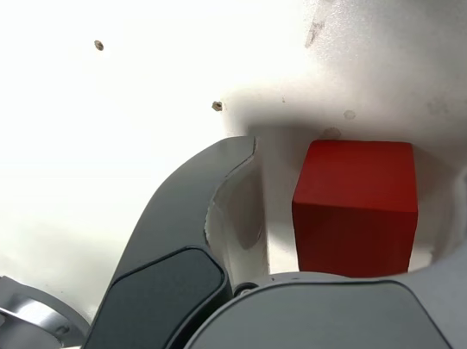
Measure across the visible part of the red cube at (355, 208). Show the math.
Real size ≈ 3.8 cm
Opposite edges: (292, 207), (417, 210)
Size in the image = √((417 − 292)² + (210 − 207)²) = 125 px
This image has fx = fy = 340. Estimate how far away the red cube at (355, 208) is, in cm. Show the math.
Distance from the camera = focal length × real size ÷ size in the image = 340 × 3.8 ÷ 125 = 10.3 cm
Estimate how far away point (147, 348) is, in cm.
5.7
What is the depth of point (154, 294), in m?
0.07
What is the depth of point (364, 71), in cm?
11.9
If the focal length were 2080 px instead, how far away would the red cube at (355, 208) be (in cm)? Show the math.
Distance from the camera = focal length × real size ÷ size in the image = 2080 × 3.8 ÷ 125 = 63.2 cm
